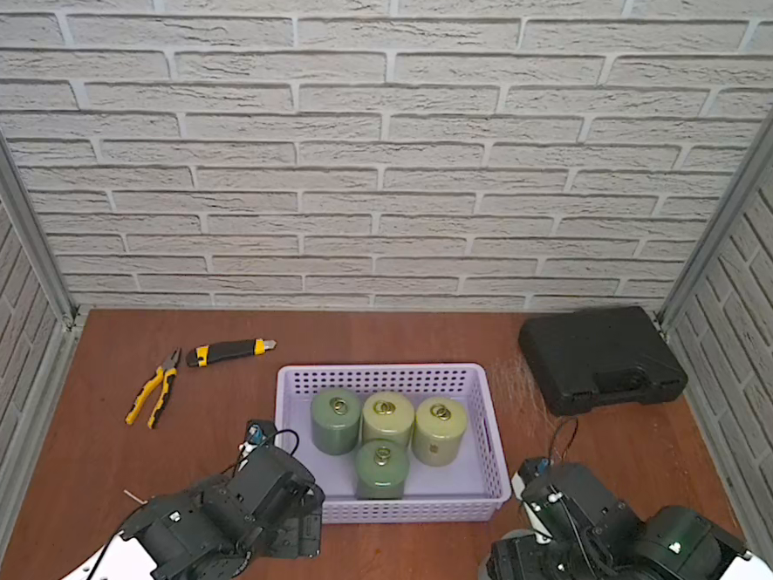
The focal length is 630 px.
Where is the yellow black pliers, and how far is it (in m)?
(165, 375), 1.109 m
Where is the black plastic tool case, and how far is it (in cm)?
(578, 361), 108.1 cm
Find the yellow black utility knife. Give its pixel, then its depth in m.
(202, 356), 1.136 m
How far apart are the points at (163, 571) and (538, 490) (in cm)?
33.6
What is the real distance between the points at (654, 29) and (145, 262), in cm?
89.4
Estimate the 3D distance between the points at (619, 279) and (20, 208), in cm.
108.5
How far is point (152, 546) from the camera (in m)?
0.509
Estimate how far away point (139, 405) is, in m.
1.073
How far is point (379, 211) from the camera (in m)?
1.093
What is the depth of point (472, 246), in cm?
115.4
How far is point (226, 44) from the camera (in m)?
0.874
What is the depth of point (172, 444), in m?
1.060
